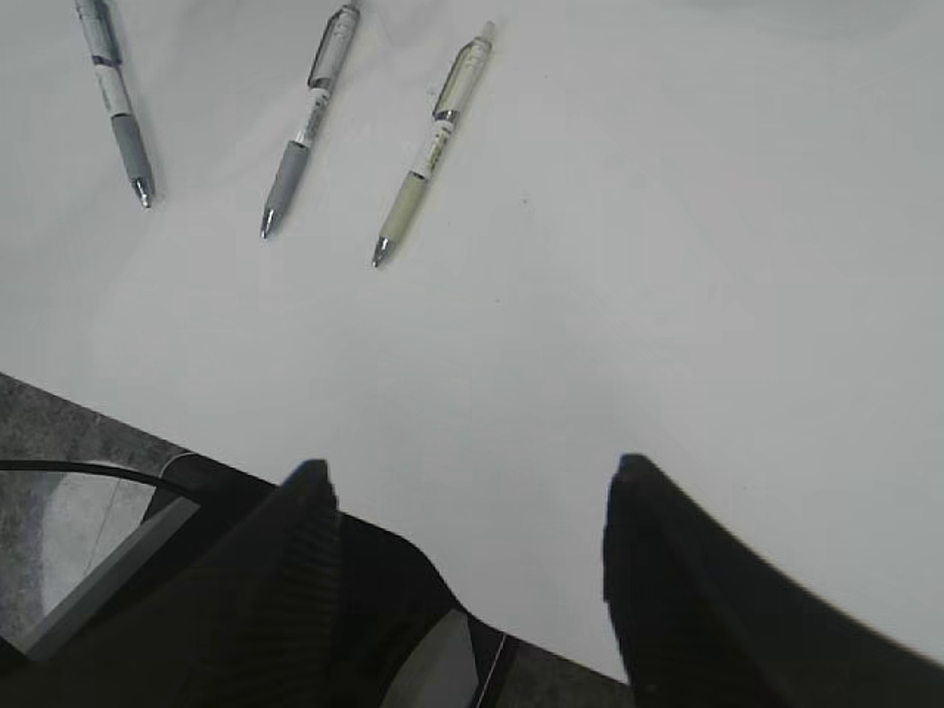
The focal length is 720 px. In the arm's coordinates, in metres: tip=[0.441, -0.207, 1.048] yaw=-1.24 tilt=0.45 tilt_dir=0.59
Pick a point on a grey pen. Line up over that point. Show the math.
Grey pen: at (339, 33)
Going straight down, the gripper lands at: (520, 377)
Gap right in the picture ≈ -0.100 m
Gap up in the picture ≈ 0.192 m
Picture right, in the arm's axes = (cos(yaw), sin(yaw)) = (cos(-1.24), sin(-1.24)) = (0.325, -0.946)
Picture up, in the arm's axes = (-sin(yaw), cos(yaw)) = (0.946, 0.325)
Move = gap right * picture right + gap up * picture up = -0.100 * (0.325, -0.946) + 0.192 * (0.946, 0.325) = (0.149, 0.157) m
Target = tip + move = (0.441, -0.207) + (0.149, 0.157) = (0.590, -0.050) m
Length of the move = sqrt(0.149^2 + 0.157^2) = 0.216 m
Lined up already (within 0.02 m)? 0.216 >= 0.02, so no
